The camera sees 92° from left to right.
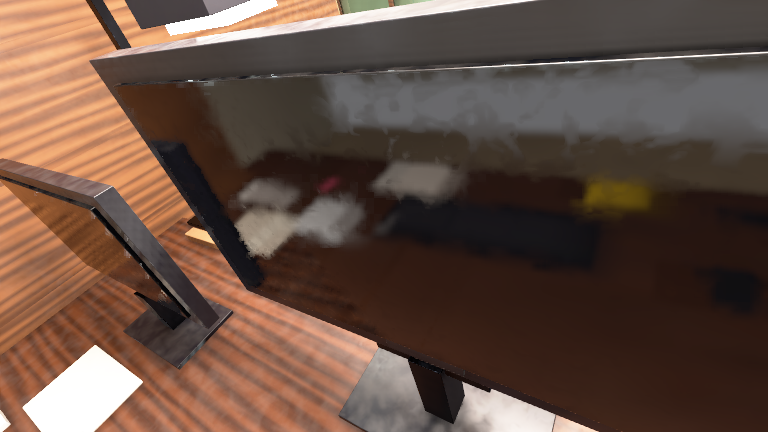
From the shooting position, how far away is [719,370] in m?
0.36

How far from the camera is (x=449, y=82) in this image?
0.31 meters

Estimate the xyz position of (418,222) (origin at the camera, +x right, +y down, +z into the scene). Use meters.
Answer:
(0.041, 0.008, 0.440)

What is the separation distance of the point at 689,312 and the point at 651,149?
0.565 ft

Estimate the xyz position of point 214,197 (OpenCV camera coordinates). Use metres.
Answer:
(-0.312, -0.034, 0.683)

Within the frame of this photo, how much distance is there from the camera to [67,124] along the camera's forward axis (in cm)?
139.8

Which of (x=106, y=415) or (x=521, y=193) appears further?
(x=106, y=415)

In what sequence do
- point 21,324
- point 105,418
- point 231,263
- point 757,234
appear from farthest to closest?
point 21,324, point 105,418, point 231,263, point 757,234

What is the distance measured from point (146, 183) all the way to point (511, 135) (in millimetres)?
1795

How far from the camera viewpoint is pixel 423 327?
0.60 metres

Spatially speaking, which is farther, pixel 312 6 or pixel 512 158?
pixel 312 6

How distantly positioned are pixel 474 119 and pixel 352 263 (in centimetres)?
33.2

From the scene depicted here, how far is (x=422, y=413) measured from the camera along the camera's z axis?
83.8cm

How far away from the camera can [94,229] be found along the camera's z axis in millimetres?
833

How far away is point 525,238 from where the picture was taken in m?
0.37

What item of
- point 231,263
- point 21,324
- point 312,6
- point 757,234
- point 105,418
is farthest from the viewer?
point 312,6

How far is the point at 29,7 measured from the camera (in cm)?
126.3

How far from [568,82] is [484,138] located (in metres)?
0.08

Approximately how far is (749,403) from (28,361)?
73.42 inches

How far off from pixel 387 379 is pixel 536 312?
59.0 cm

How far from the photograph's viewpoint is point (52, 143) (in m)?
1.37

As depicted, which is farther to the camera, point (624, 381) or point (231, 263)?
point (231, 263)

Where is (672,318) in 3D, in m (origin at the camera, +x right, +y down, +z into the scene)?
(0.269, 0.096, 0.346)
